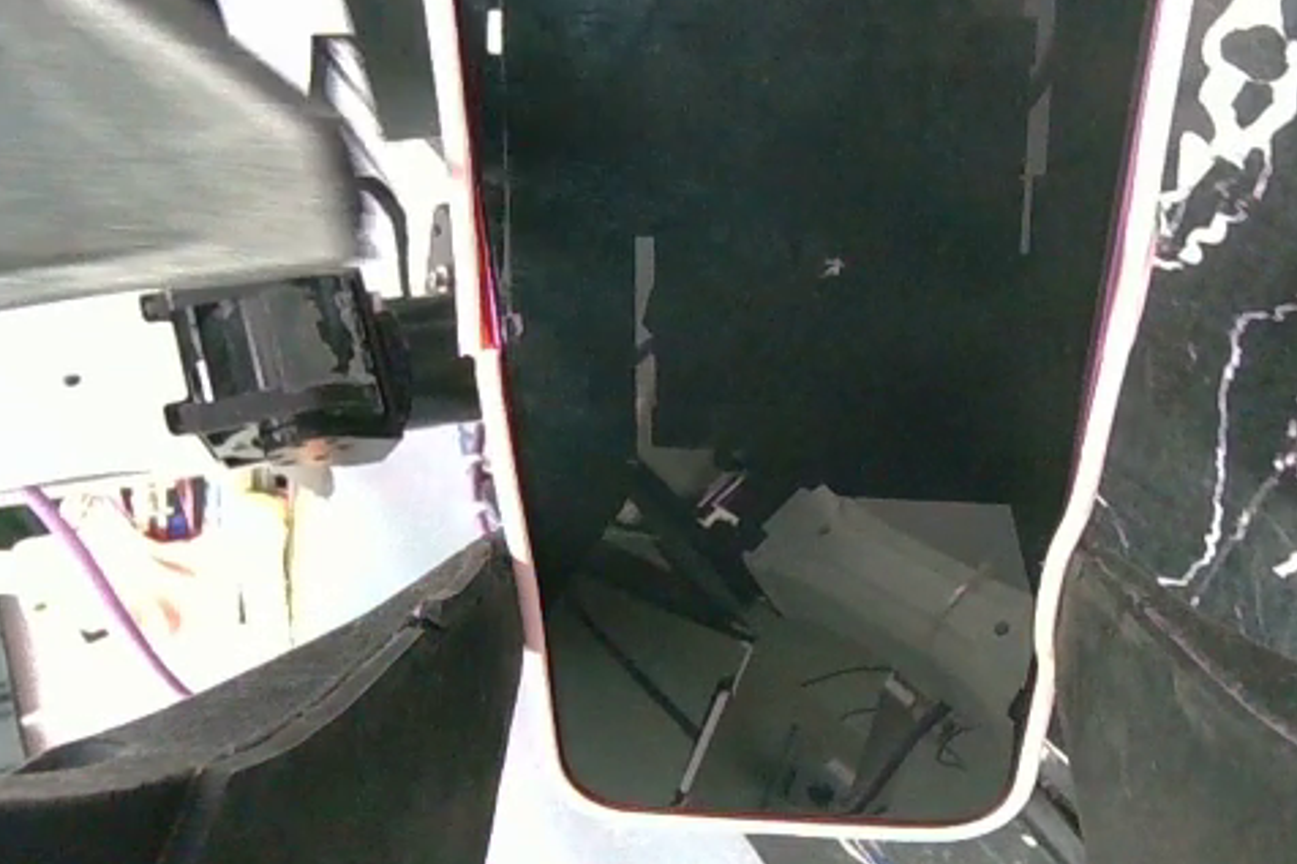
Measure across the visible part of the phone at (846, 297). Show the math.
Real size ≈ 7.5 cm
Endpoints: (459, 297), (1143, 297)
Size in pixels = 1143 − 459 = 684 px
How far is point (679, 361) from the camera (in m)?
0.120
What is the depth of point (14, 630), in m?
2.524
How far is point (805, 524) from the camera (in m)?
0.132
